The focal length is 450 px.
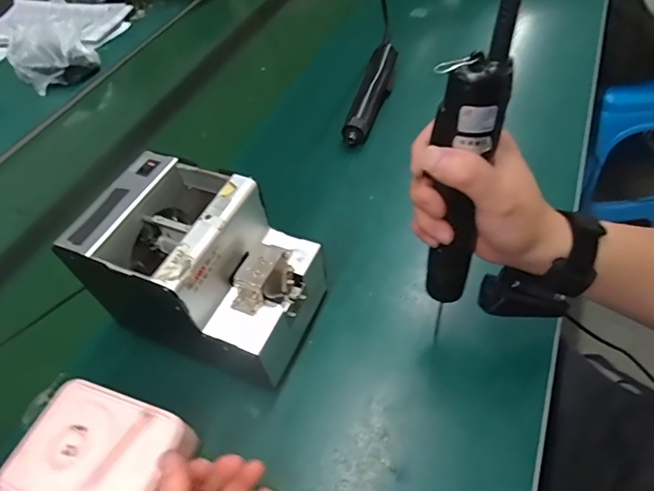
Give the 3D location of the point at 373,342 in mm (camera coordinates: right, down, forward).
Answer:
(46, 95, 445)

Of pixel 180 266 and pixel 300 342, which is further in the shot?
pixel 300 342

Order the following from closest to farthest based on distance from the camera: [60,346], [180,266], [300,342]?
[180,266] → [300,342] → [60,346]

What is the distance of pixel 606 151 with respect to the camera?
116.8cm

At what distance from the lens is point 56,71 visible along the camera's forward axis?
82.5 cm

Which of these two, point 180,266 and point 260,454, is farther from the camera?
point 260,454

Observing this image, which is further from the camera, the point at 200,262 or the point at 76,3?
the point at 76,3

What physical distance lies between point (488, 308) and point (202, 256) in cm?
23.6

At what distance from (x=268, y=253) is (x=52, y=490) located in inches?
9.64

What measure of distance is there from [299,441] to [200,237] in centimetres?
19.6

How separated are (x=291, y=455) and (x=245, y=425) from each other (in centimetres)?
5.1

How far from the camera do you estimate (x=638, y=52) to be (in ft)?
3.317

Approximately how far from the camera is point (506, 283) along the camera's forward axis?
1.234ft

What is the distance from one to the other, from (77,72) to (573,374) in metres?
0.947

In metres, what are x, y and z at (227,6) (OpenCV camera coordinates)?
(-0.271, -0.652, 1.233)

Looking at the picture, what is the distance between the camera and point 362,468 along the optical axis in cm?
37.5

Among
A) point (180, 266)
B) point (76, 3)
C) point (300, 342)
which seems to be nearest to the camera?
point (180, 266)

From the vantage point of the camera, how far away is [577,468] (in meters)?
0.504

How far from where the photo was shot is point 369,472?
373 millimetres

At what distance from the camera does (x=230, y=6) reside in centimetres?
123.6

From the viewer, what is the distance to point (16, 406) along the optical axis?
0.537 metres

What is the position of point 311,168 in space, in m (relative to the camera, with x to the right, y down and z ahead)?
(-0.025, -0.123, 0.725)

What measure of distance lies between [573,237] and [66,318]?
0.580 m
